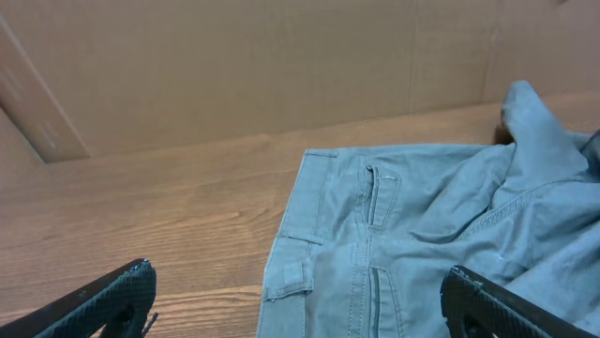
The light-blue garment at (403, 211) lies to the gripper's right.
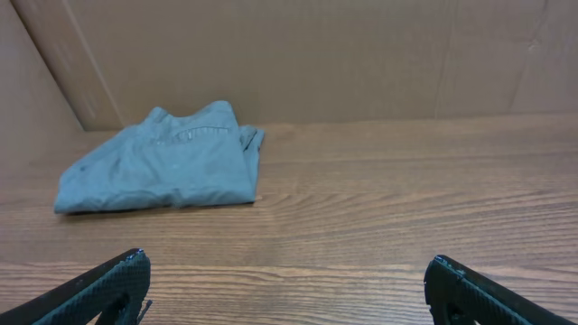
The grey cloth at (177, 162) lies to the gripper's left.
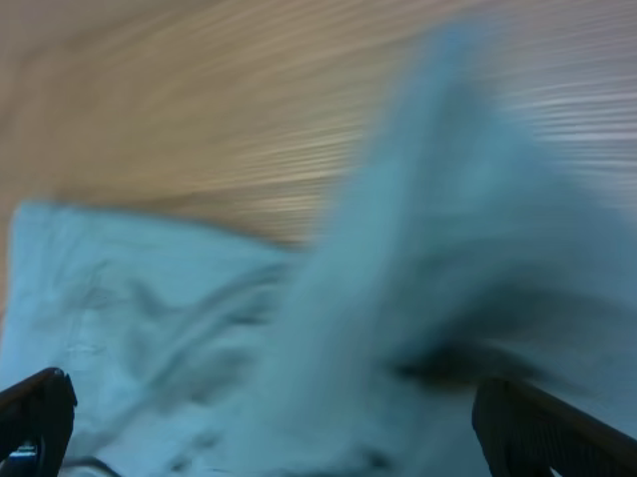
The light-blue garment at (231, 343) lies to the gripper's left.
